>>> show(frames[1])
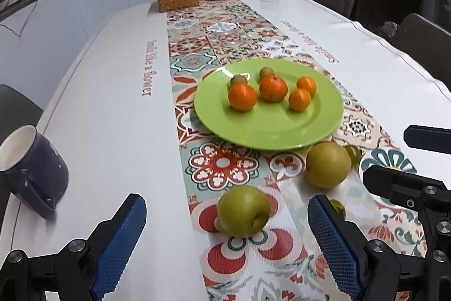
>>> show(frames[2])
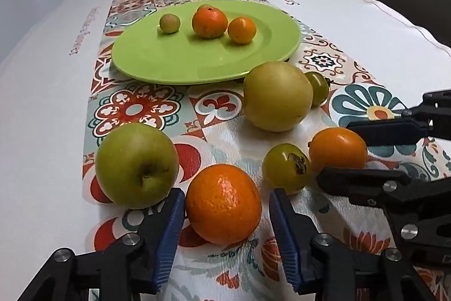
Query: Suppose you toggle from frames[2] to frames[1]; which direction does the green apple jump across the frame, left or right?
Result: Right
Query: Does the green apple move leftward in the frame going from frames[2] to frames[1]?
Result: No
